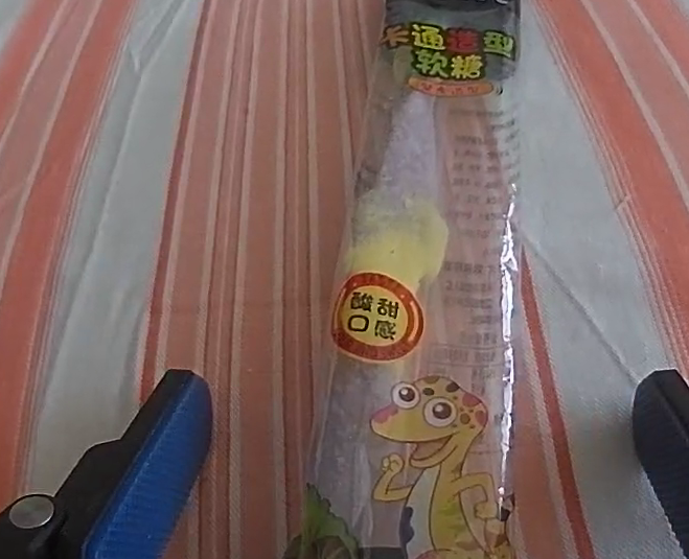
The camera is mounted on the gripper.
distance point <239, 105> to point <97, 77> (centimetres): 5.5
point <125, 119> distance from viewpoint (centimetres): 17.6
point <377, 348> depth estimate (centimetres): 11.1
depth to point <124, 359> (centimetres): 13.4
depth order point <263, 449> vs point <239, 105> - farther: point <239, 105>
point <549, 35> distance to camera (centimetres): 17.9
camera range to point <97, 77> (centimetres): 19.0
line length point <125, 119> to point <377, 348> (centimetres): 11.1
